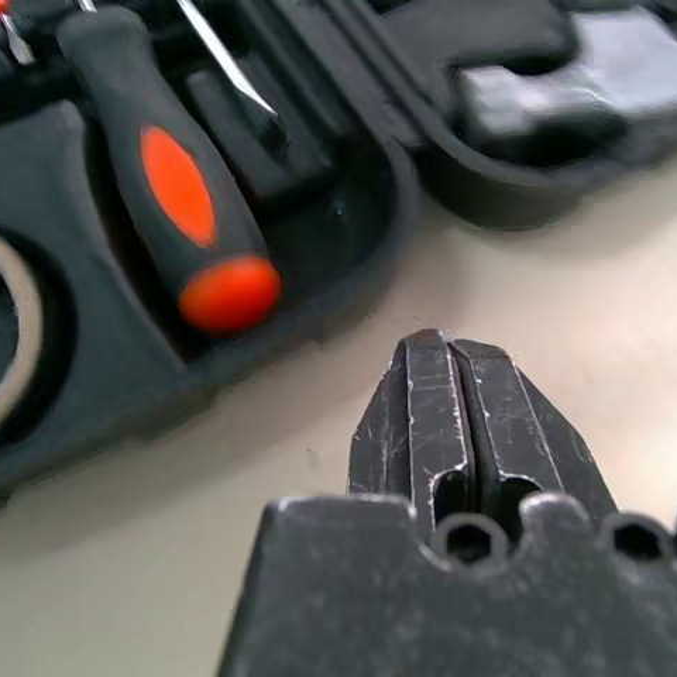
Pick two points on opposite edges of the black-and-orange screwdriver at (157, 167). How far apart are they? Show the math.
True size ≈ 2.5 cm
Edge pixels: (118, 187), (210, 141)
Size in pixels = √((210 − 118)² + (187 − 141)²) = 103 px
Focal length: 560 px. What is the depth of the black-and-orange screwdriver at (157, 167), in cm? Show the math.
Depth = focal length × true size / size in pixels = 560 × 2.5 / 103 = 13.6 cm
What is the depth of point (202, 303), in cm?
12.3
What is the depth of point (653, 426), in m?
0.133
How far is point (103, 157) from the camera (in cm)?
13.8
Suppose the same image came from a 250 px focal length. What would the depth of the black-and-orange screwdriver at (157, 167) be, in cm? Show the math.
Depth = focal length × true size / size in pixels = 250 × 2.5 / 103 = 6.1 cm
